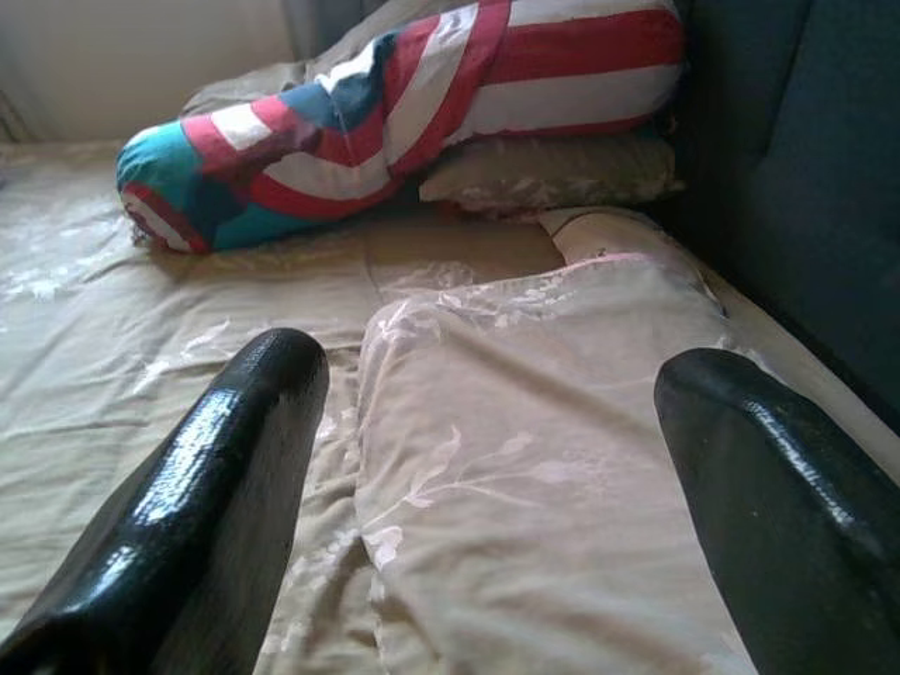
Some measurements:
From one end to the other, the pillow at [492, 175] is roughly thirty-nine centimetres.
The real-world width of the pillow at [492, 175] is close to ten centimetres.
